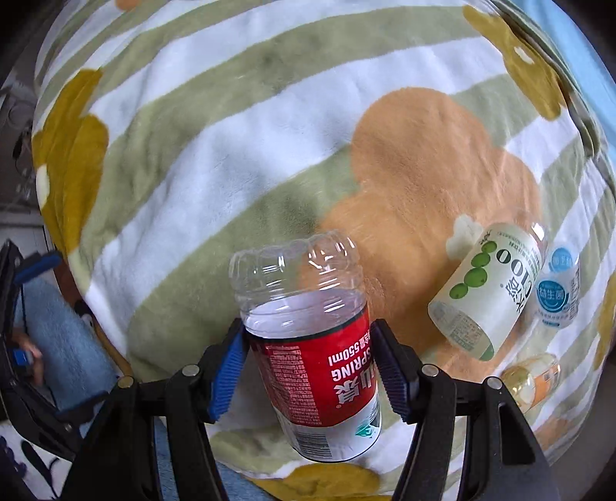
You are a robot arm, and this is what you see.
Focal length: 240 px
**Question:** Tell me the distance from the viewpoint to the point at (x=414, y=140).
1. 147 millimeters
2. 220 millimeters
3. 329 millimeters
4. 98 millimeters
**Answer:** 1.

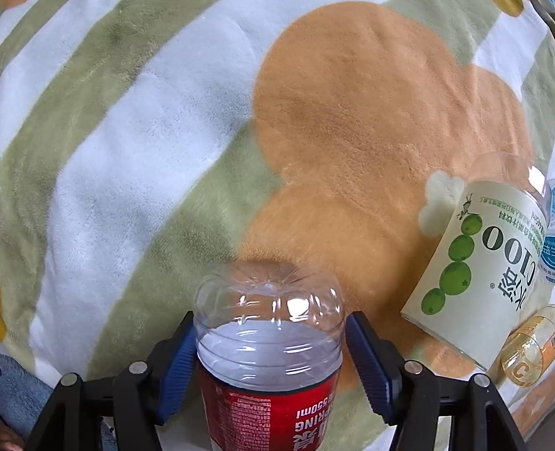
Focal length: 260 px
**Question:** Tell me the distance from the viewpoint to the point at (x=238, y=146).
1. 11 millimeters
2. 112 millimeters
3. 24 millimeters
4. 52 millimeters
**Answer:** 2.

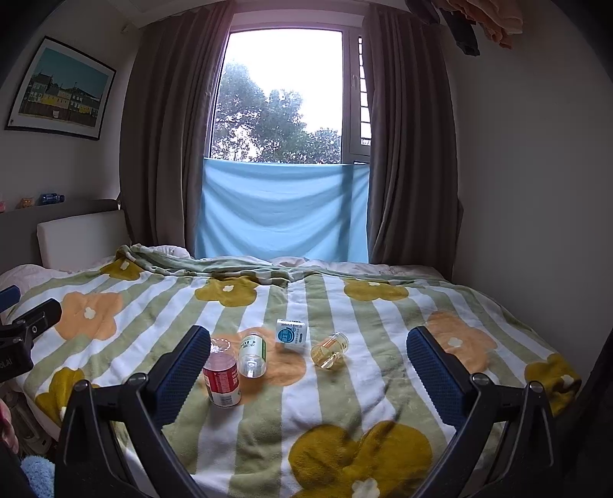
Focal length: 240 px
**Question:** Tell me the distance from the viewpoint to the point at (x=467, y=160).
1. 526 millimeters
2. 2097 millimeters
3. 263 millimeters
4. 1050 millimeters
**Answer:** 4.

